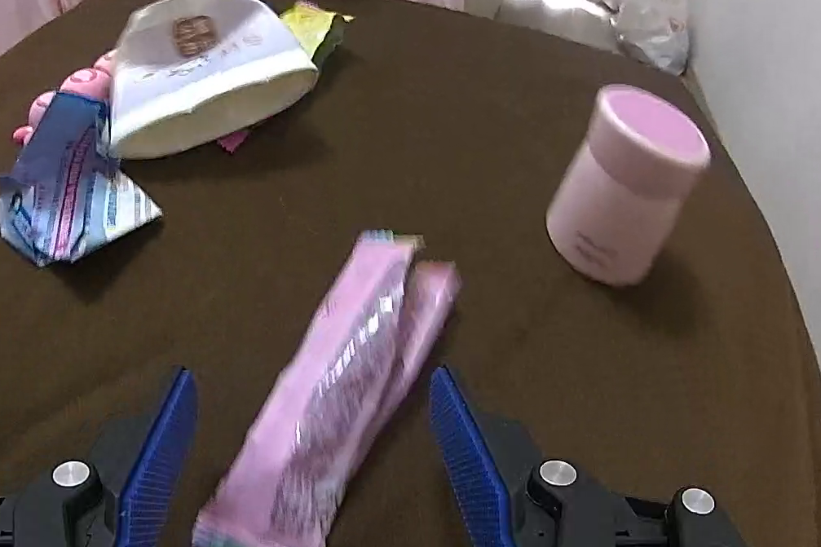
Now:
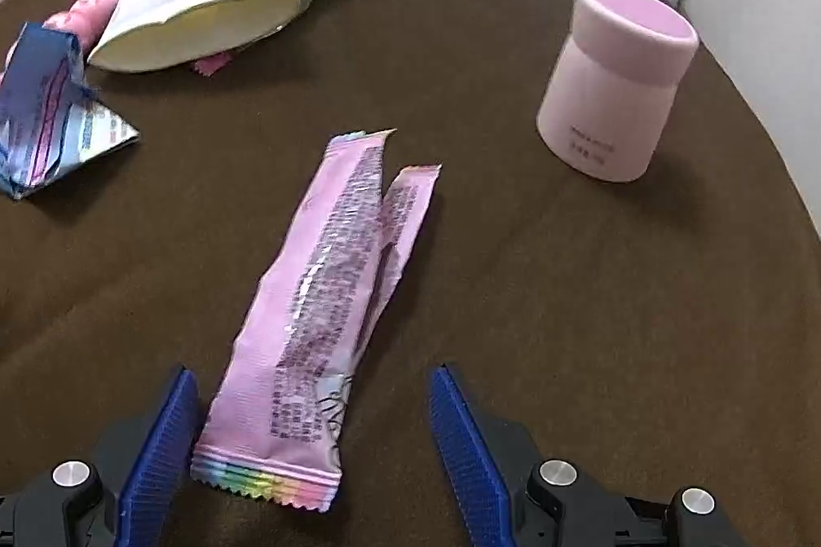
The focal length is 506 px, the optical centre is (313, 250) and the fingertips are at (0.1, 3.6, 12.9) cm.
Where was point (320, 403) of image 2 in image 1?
[317, 502]
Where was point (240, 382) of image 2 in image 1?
[248, 474]
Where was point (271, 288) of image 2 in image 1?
[286, 392]
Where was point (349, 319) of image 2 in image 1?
[354, 426]
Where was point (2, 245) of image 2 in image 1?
[22, 309]
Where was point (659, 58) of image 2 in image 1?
[669, 176]
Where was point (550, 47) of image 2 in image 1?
[561, 135]
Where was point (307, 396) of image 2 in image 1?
[306, 494]
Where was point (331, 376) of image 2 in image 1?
[330, 479]
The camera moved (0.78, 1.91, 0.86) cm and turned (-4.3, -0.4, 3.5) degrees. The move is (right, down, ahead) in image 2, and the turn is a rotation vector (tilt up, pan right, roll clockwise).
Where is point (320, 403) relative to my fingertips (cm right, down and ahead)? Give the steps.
Match in image 1: (317, 502)
Lens distortion: too large to triangulate
Depth by eye ≈ 11.2 cm
Right of the camera = (x − centre x) × depth / focal length = (320 − 313) × 11.2 / 506 = 0.2 cm
Down from the camera = (y − centre y) × depth / focal length = (403 − 250) × 11.2 / 506 = 3.4 cm
Offset = (right, down, depth) − fingertips = (0.2, 3.4, 11.2) − (0.1, 3.6, 12.9) = (0.1, -0.2, -1.7) cm
Between the fingers? yes
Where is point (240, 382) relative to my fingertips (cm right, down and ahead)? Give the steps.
Match in image 1: (248, 474)
Lens distortion: too large to triangulate
Depth by eye ≈ 11.2 cm
Right of the camera = (x − centre x) × depth / focal length = (240 − 313) × 11.2 / 506 = -1.6 cm
Down from the camera = (y − centre y) × depth / focal length = (382 − 250) × 11.2 / 506 = 2.9 cm
Offset = (right, down, depth) − fingertips = (-1.6, 2.9, 11.2) − (0.1, 3.6, 12.9) = (-1.7, -0.7, -1.7) cm
Between the fingers? maybe
